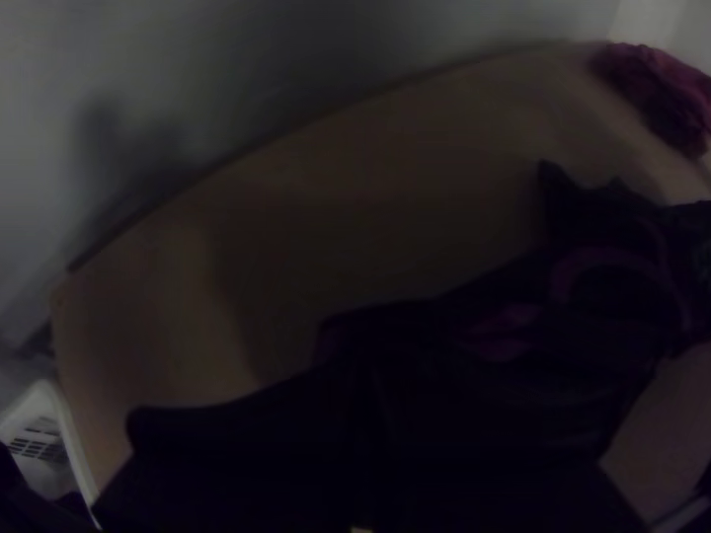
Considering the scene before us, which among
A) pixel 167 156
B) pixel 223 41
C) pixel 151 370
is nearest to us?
pixel 151 370

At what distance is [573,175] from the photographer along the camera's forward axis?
1.103ft

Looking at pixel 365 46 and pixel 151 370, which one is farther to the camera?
pixel 365 46

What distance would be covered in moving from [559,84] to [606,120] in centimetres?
9.7

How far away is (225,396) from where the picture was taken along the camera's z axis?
26.4cm

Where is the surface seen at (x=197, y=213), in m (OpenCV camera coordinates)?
(-0.179, -0.060, 0.353)

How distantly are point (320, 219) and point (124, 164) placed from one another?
31.8 centimetres

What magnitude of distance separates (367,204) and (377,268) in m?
0.071

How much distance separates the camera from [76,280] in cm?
33.3

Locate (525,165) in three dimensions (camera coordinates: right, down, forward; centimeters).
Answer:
(19.5, -11.7, 34.5)

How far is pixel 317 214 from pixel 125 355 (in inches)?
9.86

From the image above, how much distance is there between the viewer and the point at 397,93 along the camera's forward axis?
1.355 ft

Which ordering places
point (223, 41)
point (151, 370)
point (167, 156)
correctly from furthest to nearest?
point (167, 156)
point (223, 41)
point (151, 370)

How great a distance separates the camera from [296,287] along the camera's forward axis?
0.993ft

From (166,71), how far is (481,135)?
39.9 centimetres

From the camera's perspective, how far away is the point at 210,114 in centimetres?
41.7

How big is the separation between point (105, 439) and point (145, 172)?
0.367m

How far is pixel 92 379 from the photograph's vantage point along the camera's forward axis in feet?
0.902

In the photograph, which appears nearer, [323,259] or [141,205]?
[323,259]

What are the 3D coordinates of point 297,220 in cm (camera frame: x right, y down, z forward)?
(-5.7, -4.6, 33.4)

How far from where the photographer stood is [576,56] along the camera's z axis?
18.06 inches

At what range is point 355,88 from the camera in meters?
0.504

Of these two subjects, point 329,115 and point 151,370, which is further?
point 329,115
